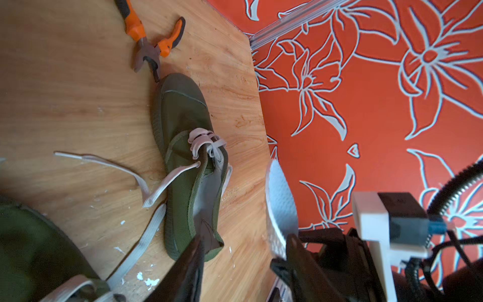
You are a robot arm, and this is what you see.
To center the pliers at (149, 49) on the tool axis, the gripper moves 13.7 cm left and 9.4 cm up.
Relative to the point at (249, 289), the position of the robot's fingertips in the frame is higher.
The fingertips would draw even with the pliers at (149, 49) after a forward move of 21.5 cm.
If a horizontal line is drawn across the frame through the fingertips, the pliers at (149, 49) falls above it.
